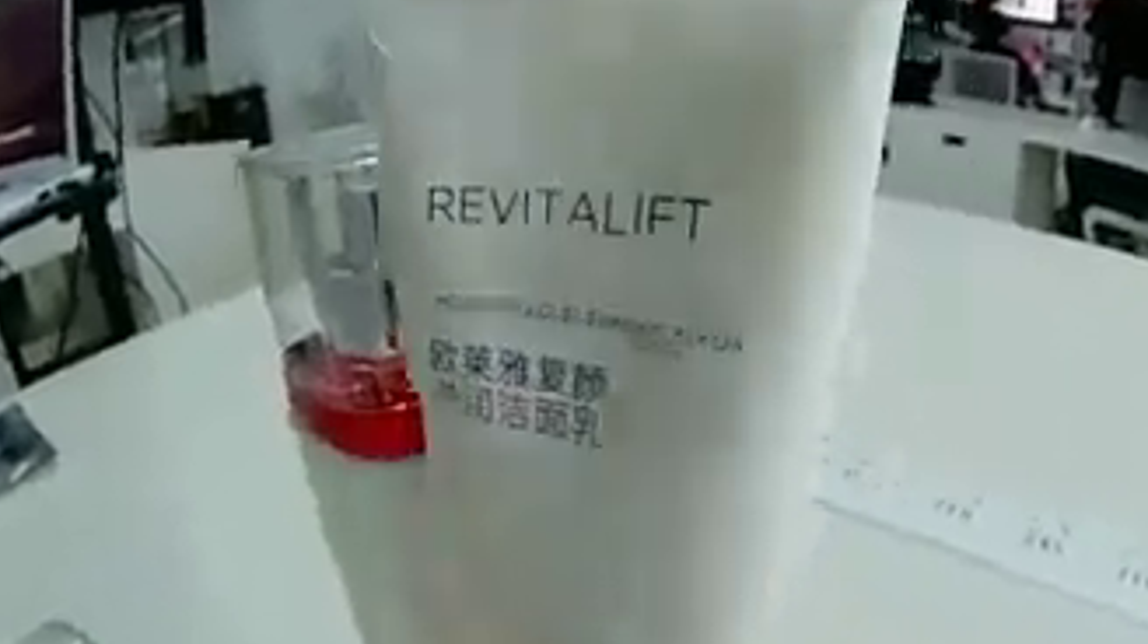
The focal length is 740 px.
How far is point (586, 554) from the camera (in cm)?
8.0
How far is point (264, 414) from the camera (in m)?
0.38
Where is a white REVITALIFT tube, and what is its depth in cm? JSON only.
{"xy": [631, 127], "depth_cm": 6.3}
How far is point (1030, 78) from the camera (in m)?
3.54
